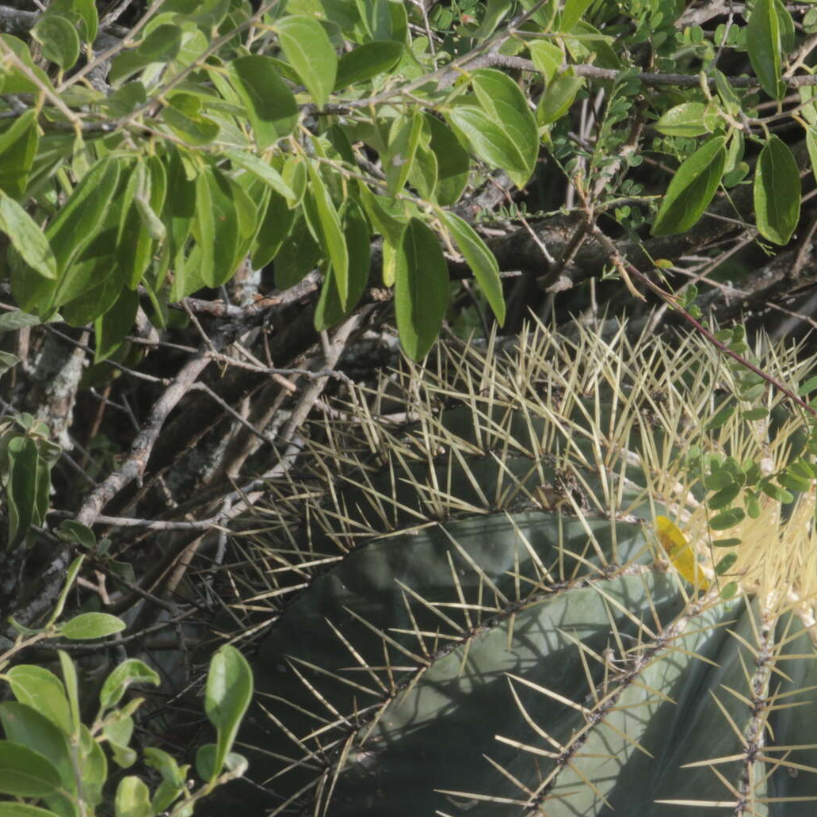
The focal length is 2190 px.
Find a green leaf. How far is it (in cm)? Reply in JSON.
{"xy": [419, 289], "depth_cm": 74.5}
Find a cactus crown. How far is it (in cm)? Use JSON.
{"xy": [676, 633], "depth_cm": 84.6}
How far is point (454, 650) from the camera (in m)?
0.849
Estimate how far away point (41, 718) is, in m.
0.633
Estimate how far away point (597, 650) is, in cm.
85.6
